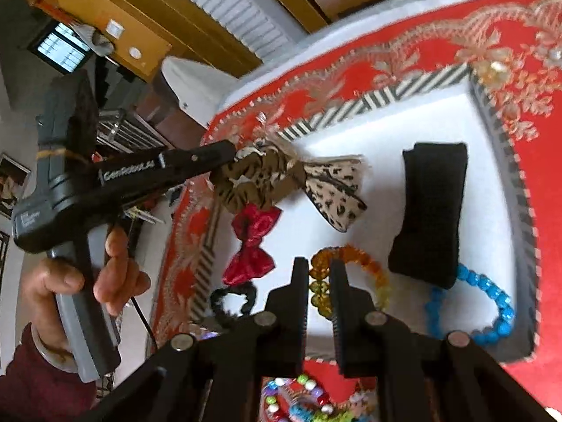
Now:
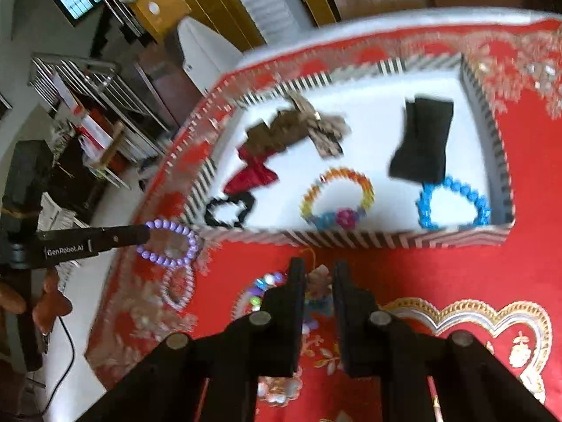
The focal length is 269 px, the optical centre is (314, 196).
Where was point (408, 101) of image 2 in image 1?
[405, 150]
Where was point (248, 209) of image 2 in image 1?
[250, 302]
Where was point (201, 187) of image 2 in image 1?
[202, 277]
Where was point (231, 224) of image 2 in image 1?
[237, 316]
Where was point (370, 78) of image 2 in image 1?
[357, 116]
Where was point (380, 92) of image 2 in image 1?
[373, 133]
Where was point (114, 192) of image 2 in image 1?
[150, 229]
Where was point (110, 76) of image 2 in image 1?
[117, 123]
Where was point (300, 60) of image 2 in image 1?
[284, 91]
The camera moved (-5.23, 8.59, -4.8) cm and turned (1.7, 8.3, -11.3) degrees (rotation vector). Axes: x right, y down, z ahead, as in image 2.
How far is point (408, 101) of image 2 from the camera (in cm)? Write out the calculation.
Match in image 1: (405, 150)
Lens distortion: too large to triangulate
Estimated depth ~ 26.6 cm
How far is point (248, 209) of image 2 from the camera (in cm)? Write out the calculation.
Match in image 1: (250, 302)
Lens distortion: too large to triangulate
Estimated depth ~ 29.4 cm
